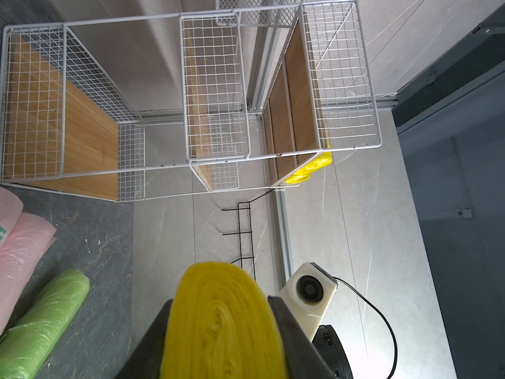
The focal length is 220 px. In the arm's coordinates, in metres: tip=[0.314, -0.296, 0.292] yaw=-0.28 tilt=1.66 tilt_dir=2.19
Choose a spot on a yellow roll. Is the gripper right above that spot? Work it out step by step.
Yellow roll: at (236, 358)
Spot straight below the gripper: left of the picture
Offset right in the picture ~ 0.009 m
Offset up in the picture ~ -0.029 m
Picture right, in the arm's axes = (cos(yaw), sin(yaw)) = (cos(-0.28), sin(-0.28)) = (0.961, -0.276)
Picture up, in the arm's axes = (-sin(yaw), cos(yaw)) = (0.276, 0.961)
Move = offset right * picture right + offset up * picture up = 0.009 * (0.961, -0.276) + (-0.029) * (0.276, 0.961) = (0.001, -0.030) m
Goal = tip + move = (0.314, -0.296) + (0.001, -0.030) = (0.315, -0.326) m
Length of the move = sqrt(0.001**2 + (-0.030)**2) = 0.030 m
Lined up (within 0.02 m)? 0.030 >= 0.02, so no
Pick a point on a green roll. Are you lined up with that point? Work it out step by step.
Green roll: at (9, 370)
Spot straight below the gripper: left of the picture
Offset right in the picture ~ 0.033 m
Offset up in the picture ~ 0.180 m
Picture right, in the arm's axes = (cos(yaw), sin(yaw)) = (cos(-0.28), sin(-0.28)) = (0.961, -0.276)
Picture up, in the arm's axes = (-sin(yaw), cos(yaw)) = (0.276, 0.961)
Move = offset right * picture right + offset up * picture up = 0.033 * (0.961, -0.276) + 0.180 * (0.276, 0.961) = (0.081, 0.164) m
Goal = tip + move = (0.314, -0.296) + (0.081, 0.164) = (0.395, -0.132) m
Length of the move = sqrt(0.081**2 + 0.164**2) = 0.183 m
Lined up (within 0.02 m)? 0.183 >= 0.02, so no
